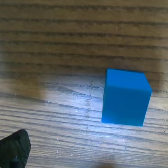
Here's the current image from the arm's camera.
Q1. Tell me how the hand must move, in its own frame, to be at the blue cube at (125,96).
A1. right: 0.3 in, then up: 1.0 in, then forward: 0.3 in

